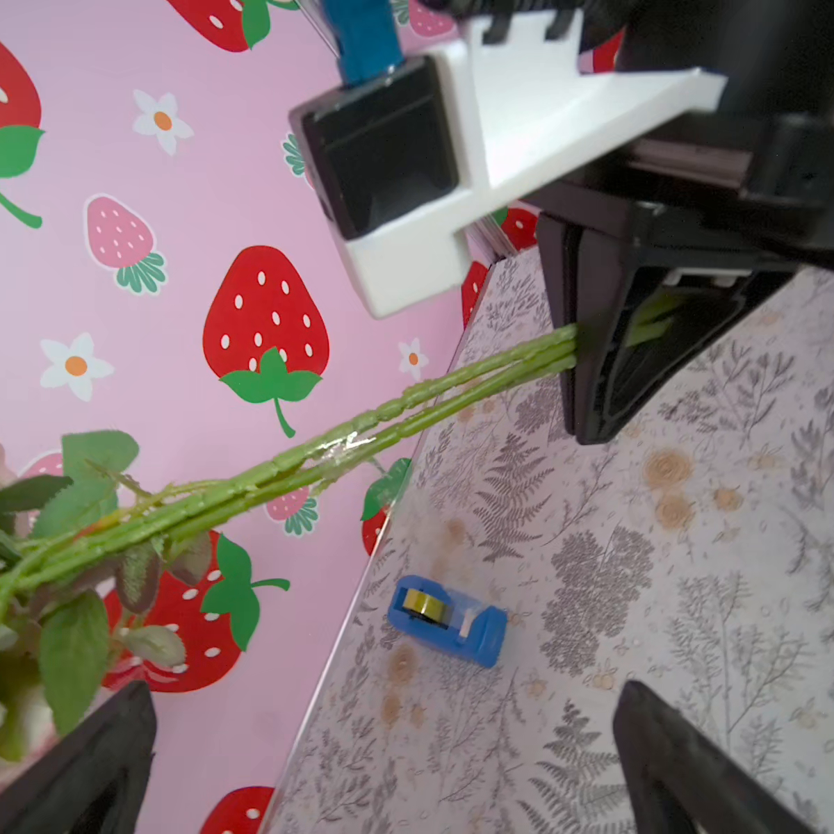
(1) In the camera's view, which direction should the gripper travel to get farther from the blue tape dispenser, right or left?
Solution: Left
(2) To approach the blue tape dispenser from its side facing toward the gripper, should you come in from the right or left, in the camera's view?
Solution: Left
